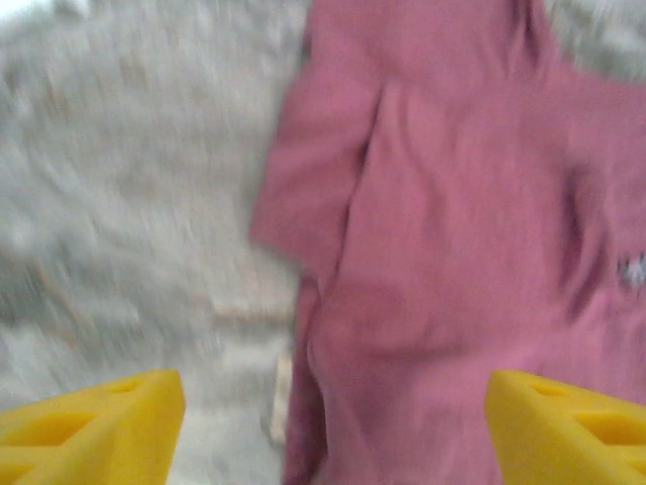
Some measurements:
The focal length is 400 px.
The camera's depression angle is 75 deg.
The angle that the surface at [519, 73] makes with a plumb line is 90 deg.
